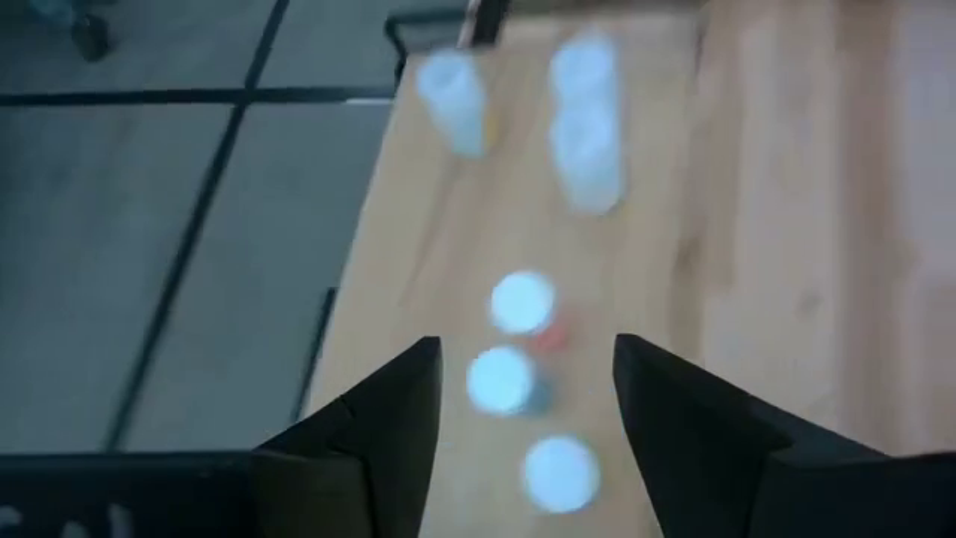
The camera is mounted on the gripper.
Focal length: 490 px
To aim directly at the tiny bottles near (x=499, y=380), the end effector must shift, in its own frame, down.
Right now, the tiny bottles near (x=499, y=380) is 84 mm from the gripper tips.
